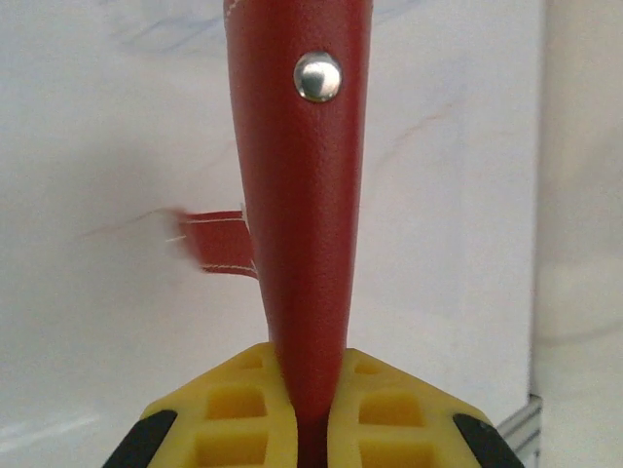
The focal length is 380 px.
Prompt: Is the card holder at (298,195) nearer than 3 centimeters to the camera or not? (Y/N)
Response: N.

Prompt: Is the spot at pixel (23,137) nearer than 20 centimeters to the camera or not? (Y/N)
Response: Y.

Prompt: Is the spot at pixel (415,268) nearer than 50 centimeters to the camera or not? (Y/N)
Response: Y.

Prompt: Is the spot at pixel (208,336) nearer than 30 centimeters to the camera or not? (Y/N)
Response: Y.

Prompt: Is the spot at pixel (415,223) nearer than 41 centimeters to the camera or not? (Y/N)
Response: Y.

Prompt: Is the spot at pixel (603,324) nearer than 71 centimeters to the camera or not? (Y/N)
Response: Y.

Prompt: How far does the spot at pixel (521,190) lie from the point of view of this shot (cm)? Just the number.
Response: 43.6

